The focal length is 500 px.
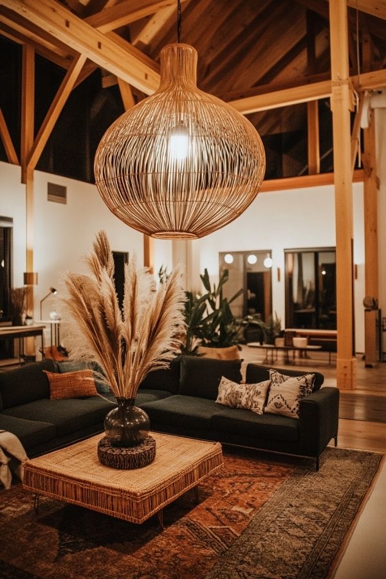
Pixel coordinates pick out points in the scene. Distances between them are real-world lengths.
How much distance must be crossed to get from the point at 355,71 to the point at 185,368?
23.3ft

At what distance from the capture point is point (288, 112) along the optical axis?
36.1ft

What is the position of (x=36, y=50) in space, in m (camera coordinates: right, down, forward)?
(-2.74, -4.18, 8.73)

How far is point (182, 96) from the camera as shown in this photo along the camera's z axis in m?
2.13

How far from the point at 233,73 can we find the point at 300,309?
5.27 meters

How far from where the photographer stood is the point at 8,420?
393cm

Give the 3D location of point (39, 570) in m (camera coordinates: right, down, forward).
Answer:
(-0.75, 1.38, 2.45)

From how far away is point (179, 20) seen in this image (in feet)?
6.94

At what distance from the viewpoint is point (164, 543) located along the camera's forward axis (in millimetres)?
2713

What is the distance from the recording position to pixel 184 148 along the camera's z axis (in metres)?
2.10

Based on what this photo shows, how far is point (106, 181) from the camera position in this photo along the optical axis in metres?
2.18

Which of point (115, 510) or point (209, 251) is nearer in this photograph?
point (115, 510)

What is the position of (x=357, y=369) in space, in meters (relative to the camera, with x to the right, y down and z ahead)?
(2.72, 1.33, 8.27)

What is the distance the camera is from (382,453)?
407cm

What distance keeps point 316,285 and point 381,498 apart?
305 inches

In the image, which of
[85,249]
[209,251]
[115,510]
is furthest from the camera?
[209,251]

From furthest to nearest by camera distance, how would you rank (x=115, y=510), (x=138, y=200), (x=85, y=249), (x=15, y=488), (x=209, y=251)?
(x=209, y=251) > (x=85, y=249) > (x=15, y=488) > (x=115, y=510) > (x=138, y=200)

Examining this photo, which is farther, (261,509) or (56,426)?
(56,426)

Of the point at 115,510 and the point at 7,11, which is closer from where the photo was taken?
the point at 115,510

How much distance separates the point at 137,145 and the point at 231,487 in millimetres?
2449

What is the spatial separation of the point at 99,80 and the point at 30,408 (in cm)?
784

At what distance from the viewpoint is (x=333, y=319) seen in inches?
415

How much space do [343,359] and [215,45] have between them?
698 cm
